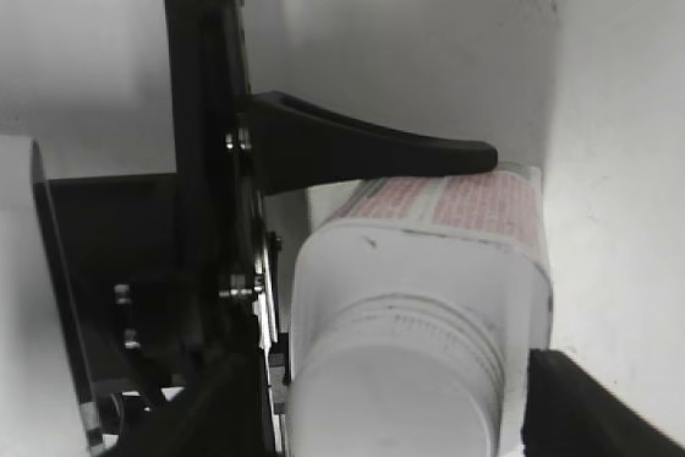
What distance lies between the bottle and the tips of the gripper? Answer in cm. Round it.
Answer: 2 cm
